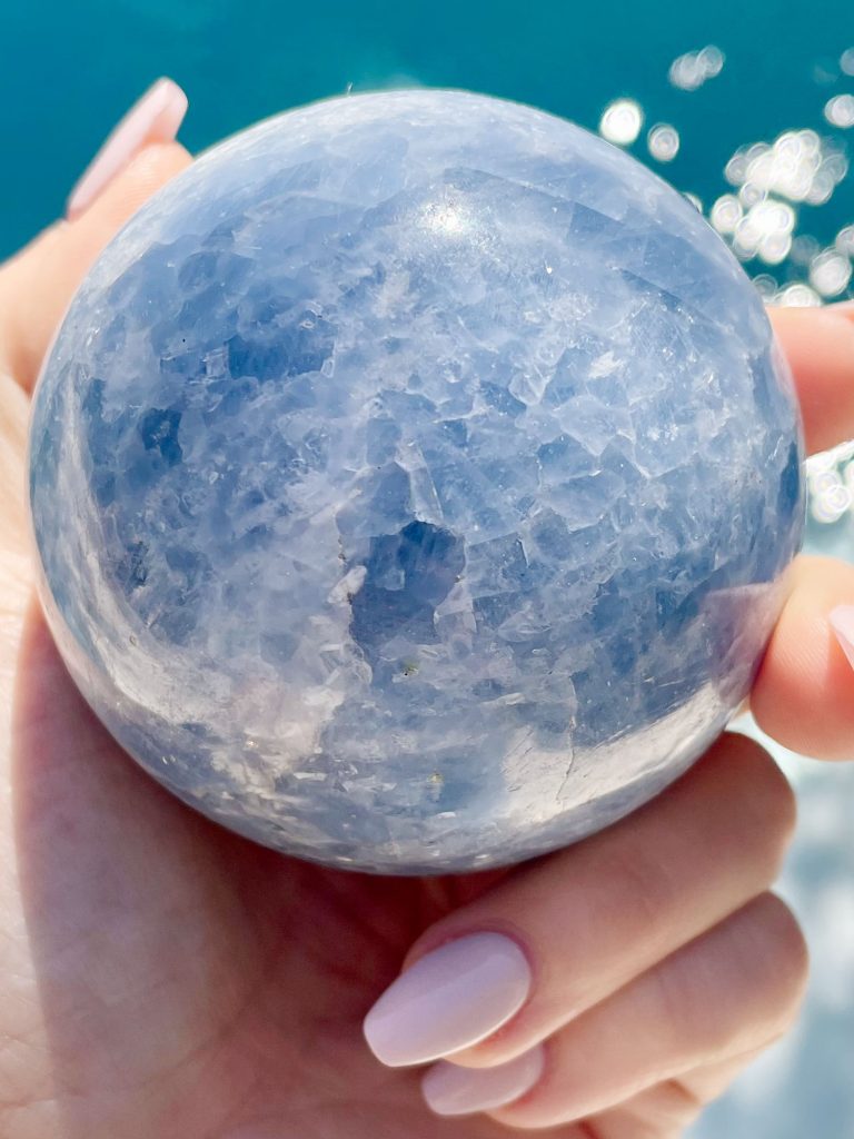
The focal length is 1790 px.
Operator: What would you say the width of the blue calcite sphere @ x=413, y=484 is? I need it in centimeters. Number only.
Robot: 7.5
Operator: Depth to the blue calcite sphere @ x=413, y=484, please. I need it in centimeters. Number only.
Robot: 16.5
